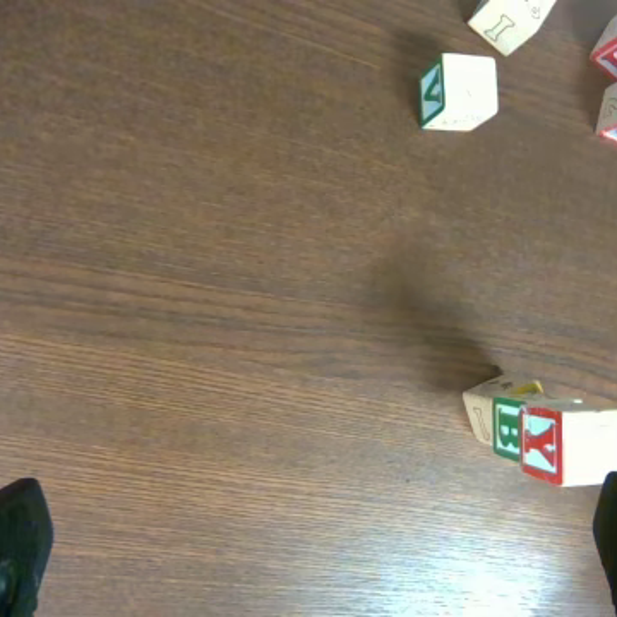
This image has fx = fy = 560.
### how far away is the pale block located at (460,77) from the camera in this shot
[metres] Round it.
Roughly 0.29 metres

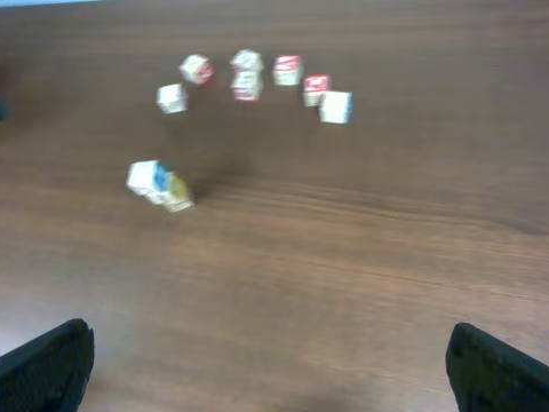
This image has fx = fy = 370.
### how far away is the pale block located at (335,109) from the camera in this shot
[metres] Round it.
Roughly 0.50 metres

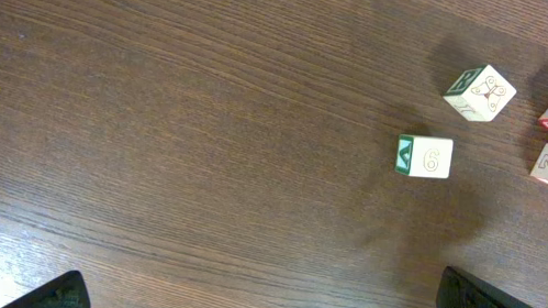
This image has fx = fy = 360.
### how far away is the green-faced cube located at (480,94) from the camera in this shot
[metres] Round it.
Roughly 0.26 metres

